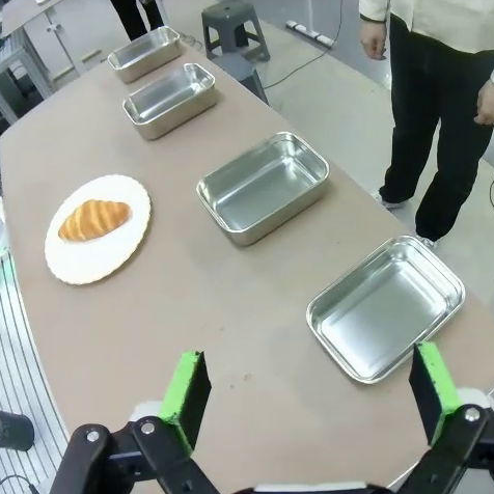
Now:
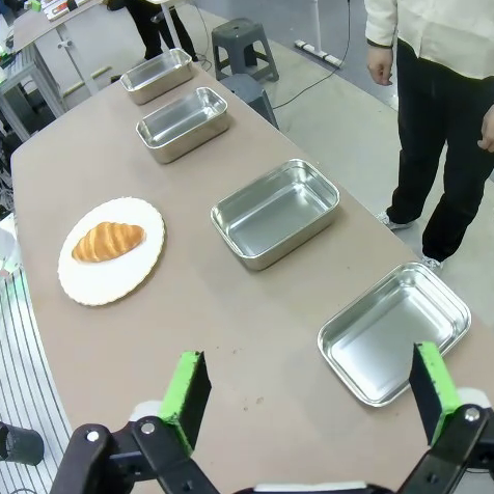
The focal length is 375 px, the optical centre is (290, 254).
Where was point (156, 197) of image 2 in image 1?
[142, 174]
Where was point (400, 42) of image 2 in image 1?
[392, 16]
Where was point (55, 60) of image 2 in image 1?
[44, 44]
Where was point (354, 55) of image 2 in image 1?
[346, 35]
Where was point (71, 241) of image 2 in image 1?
[57, 220]
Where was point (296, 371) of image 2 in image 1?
[284, 347]
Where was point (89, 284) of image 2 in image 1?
[75, 264]
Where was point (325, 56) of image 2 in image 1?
[317, 36]
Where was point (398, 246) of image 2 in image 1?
[388, 219]
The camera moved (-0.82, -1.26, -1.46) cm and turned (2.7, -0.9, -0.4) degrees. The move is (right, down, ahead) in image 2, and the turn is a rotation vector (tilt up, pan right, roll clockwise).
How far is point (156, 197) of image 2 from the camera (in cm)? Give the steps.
Match in image 1: (142, 174)
Lens distortion: too large to triangulate
Depth by eye ≈ 68.2 cm
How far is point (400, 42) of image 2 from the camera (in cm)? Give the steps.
Match in image 1: (392, 16)
Lens distortion: too large to triangulate
Depth by eye ≈ 84.6 cm
